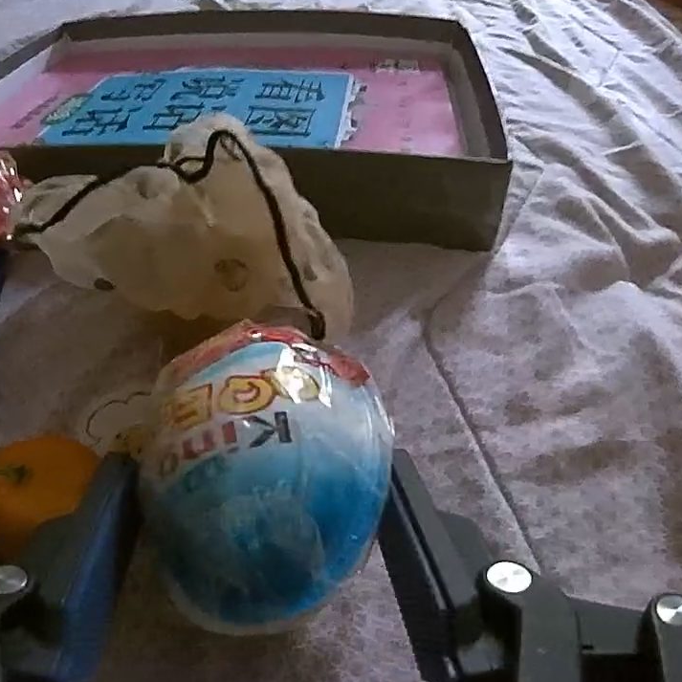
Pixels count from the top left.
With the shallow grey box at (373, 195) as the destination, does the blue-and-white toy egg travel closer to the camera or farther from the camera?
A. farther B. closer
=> A. farther
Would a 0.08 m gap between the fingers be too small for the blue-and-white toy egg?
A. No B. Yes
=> A. No
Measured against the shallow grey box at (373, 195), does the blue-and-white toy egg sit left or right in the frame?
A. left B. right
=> A. left
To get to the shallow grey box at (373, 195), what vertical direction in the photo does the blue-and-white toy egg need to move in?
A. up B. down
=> A. up
